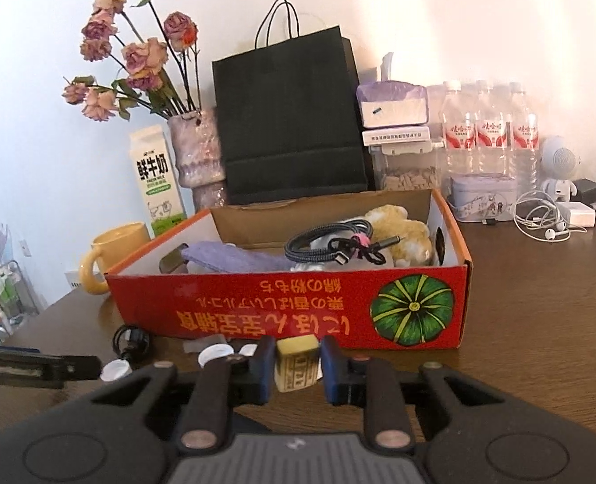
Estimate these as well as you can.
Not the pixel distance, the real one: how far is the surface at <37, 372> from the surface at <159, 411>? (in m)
0.17m
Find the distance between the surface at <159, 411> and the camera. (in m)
0.07m
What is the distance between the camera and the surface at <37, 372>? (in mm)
154mm
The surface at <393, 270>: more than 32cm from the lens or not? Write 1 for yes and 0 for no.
0
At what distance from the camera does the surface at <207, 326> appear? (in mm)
276mm
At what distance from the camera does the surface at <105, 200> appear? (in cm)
91cm
